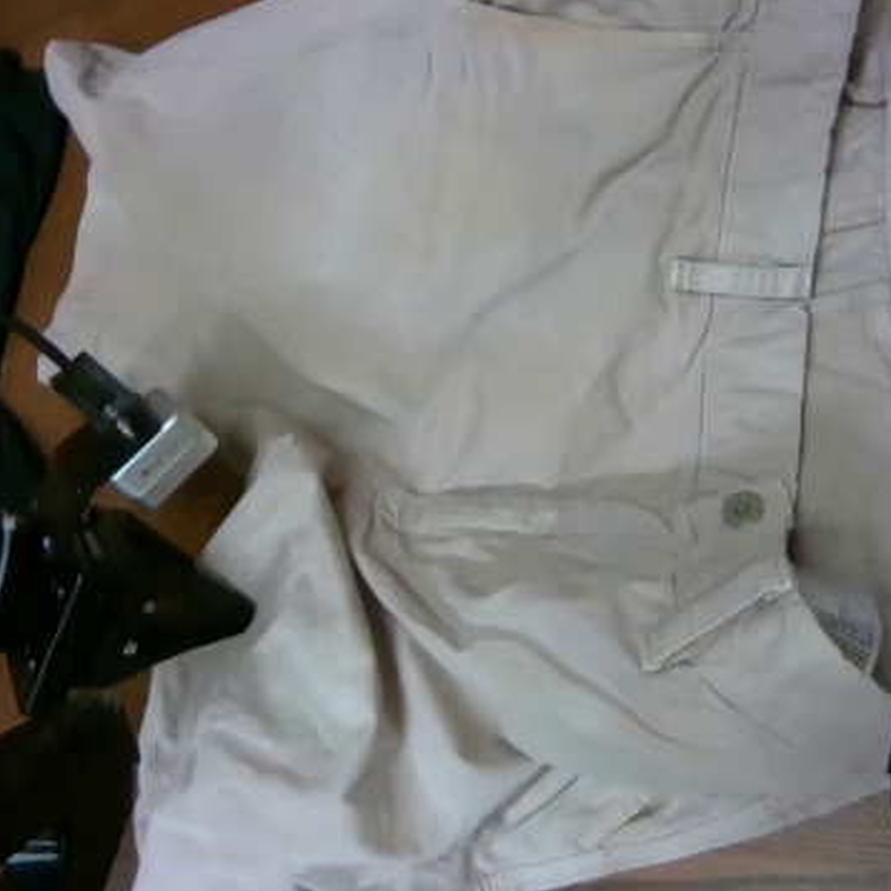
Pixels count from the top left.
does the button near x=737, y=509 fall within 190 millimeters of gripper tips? no
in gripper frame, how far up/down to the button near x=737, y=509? down: 92 millimeters
